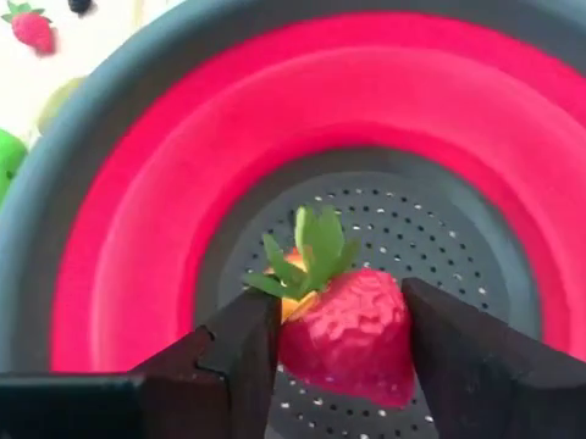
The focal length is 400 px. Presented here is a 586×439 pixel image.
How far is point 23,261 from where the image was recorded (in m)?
0.104

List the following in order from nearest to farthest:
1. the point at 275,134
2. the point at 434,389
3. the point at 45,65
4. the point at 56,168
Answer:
1. the point at 434,389
2. the point at 56,168
3. the point at 275,134
4. the point at 45,65

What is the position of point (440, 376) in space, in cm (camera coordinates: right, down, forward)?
(3.1, 3.3, 8.1)

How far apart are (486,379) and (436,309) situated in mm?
20

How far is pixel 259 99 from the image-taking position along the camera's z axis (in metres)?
0.144

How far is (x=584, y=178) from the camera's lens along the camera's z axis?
0.409 ft

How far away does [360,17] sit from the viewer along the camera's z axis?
131mm

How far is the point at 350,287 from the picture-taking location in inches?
3.80

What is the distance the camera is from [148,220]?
0.137m

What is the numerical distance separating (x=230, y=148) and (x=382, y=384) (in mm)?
99

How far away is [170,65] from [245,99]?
29 mm

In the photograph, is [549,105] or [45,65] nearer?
[549,105]

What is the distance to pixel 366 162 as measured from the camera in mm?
172

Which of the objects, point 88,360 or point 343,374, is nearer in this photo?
point 343,374

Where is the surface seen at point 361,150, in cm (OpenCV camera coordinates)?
(3.0, -2.9, 16.9)

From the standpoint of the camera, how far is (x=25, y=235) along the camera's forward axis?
0.343ft

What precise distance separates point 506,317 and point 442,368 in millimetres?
89
